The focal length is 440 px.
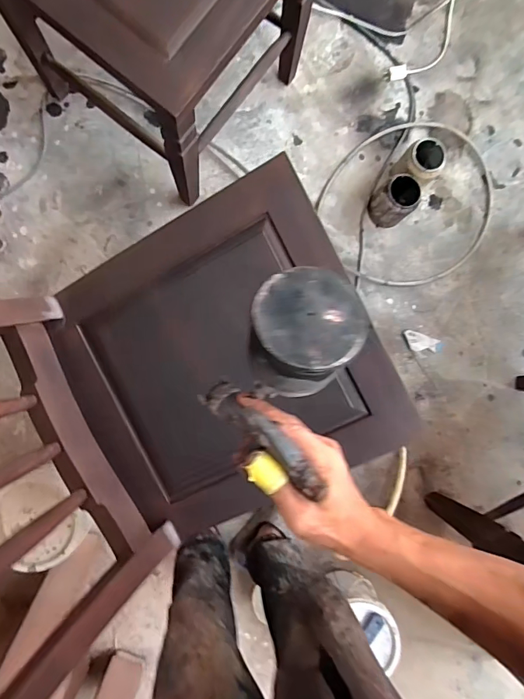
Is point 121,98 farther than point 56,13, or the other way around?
point 121,98

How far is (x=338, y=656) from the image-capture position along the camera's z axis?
2.015 ft

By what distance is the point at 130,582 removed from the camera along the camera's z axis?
2.014ft

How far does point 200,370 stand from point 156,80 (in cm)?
48.0

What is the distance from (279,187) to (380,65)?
0.88m

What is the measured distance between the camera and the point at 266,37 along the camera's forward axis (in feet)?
3.81

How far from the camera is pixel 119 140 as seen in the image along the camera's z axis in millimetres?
1150

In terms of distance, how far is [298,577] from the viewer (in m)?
0.89

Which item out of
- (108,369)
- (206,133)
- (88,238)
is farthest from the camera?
(88,238)

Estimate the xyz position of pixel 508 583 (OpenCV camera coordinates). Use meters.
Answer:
(0.196, 0.186, 0.352)

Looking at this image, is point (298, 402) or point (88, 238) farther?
point (88, 238)

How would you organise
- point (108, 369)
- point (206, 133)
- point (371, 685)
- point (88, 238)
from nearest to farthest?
point (371, 685) → point (108, 369) → point (206, 133) → point (88, 238)

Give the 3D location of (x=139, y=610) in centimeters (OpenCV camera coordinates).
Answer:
(-31.9, 68.1, 115.8)

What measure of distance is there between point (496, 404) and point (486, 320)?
23.7 centimetres

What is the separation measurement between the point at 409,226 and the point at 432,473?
2.258ft

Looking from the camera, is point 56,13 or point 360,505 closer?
point 360,505

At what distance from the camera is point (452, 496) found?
3.968ft

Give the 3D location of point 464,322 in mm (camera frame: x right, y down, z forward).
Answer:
(575, -77, 1255)

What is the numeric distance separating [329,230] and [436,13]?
2.389ft

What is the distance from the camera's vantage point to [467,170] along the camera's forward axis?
1280 millimetres

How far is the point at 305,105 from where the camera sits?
1225 millimetres

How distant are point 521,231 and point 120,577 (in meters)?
1.35

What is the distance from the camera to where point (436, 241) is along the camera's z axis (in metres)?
1.26
